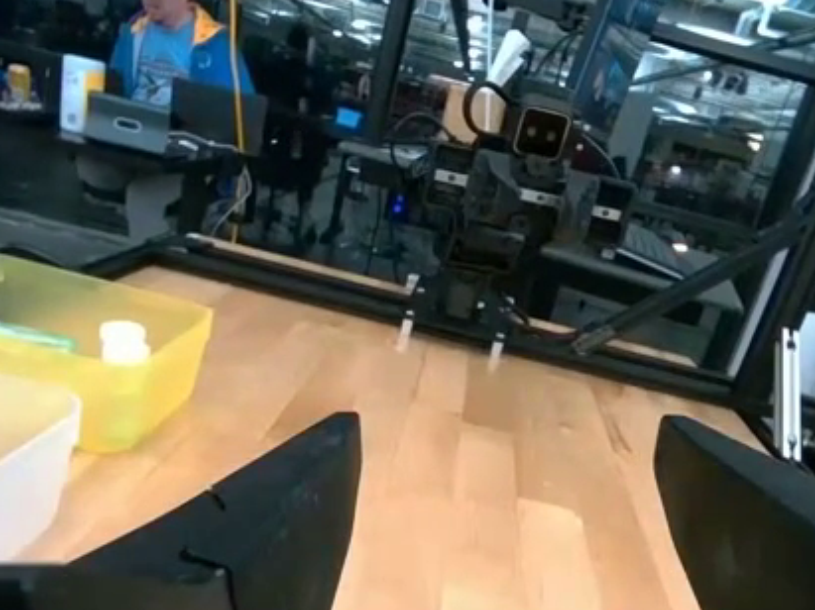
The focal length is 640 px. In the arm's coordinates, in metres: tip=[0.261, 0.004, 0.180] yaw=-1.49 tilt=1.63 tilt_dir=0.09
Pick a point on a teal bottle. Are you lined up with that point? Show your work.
Teal bottle: pixel (22, 335)
Where the gripper would land if lowered straight down: below the picture
Gap right in the picture ≈ -0.261 m
Gap up in the picture ≈ 0.294 m
Picture right, in the arm's axes = (cos(yaw), sin(yaw)) = (cos(-1.49), sin(-1.49)) = (0.081, -0.997)
Picture up, in the arm's axes = (-sin(yaw), cos(yaw)) = (0.997, 0.081)
Move = gap right * picture right + gap up * picture up = -0.261 * (0.081, -0.997) + 0.294 * (0.997, 0.081) = (0.272, 0.284) m
Goal = tip + move = (0.261, 0.004) + (0.272, 0.284) = (0.533, 0.288) m
Distance to move = sqrt(0.272^2 + 0.284^2) = 0.393 m
Lined up (within 0.02 m)? 0.393 >= 0.02, so no
